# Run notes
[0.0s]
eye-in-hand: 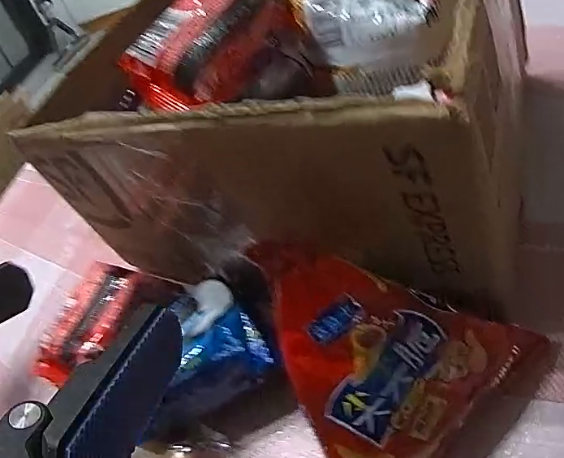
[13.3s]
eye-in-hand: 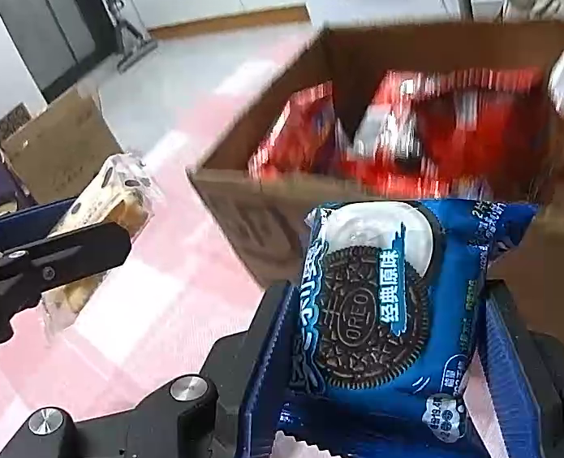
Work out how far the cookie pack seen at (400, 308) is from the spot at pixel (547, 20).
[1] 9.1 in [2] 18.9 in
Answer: [1]
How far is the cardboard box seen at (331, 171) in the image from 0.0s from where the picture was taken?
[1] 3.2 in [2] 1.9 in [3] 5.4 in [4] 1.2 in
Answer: [3]
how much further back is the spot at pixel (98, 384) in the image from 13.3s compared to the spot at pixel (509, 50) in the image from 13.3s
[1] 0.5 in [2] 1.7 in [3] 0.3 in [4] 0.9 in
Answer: [2]
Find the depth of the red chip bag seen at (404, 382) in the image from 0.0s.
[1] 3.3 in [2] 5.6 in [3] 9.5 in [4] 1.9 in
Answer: [2]
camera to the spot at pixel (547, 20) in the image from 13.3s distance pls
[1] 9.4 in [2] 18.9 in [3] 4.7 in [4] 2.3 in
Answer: [1]
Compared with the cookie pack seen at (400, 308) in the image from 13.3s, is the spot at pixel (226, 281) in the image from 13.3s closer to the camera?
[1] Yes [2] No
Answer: [2]
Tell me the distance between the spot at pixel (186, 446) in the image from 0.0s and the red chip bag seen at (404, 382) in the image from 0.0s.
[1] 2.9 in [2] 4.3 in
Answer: [2]
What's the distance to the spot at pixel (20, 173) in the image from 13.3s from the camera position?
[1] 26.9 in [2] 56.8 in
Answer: [2]
